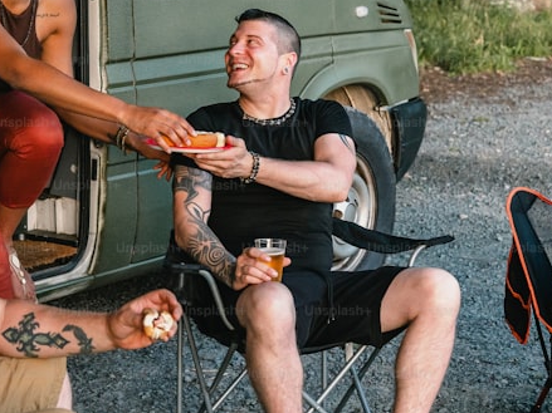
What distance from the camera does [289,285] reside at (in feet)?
11.4

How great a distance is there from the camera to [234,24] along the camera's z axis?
4449 mm

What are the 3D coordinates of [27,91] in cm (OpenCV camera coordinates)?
(-79, -37, 378)

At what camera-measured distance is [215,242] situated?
138 inches

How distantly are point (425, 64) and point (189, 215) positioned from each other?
8.17m

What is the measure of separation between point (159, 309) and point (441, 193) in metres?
4.58

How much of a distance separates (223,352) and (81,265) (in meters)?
0.81

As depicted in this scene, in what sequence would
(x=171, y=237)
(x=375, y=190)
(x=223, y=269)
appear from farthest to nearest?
1. (x=375, y=190)
2. (x=171, y=237)
3. (x=223, y=269)

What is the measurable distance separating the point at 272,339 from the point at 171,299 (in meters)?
0.66

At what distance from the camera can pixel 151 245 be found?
4257mm

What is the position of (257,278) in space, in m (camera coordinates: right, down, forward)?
(-0.05, 0.19, 3.27)

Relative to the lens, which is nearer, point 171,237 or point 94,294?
point 171,237

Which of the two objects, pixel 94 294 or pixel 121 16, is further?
pixel 94 294

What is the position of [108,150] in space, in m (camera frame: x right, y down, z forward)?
(-0.56, -0.19, 4.01)

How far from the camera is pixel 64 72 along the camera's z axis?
13.3 ft

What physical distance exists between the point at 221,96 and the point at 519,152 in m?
4.23

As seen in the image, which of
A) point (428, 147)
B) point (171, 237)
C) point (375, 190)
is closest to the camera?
point (171, 237)

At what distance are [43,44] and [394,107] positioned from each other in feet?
6.46

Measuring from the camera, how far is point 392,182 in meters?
5.11

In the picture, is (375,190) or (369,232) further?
(375,190)

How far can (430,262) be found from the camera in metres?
5.68

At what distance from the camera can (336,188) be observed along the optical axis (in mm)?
3654

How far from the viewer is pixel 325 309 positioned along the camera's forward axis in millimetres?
3509
